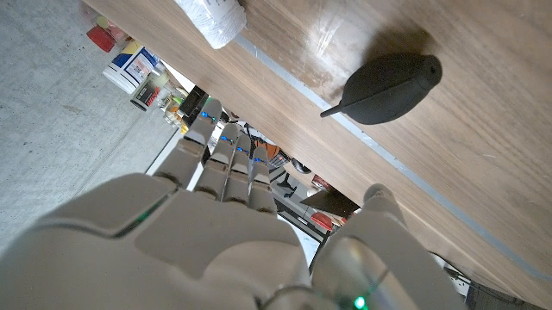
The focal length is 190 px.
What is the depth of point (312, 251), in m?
1.980
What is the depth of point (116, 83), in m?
0.728
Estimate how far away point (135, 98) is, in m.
0.926
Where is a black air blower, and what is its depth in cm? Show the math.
Pixel: (393, 81)
Endpoints: (364, 65), (398, 116)
Apparent span = sqrt((398 - 364)^2 + (116 - 65)^2) = 61 px
Real span ≈ 4.7 cm
Depth = focal length * real span / apparent span = 190 * 4.7 / 61 = 14.6 cm
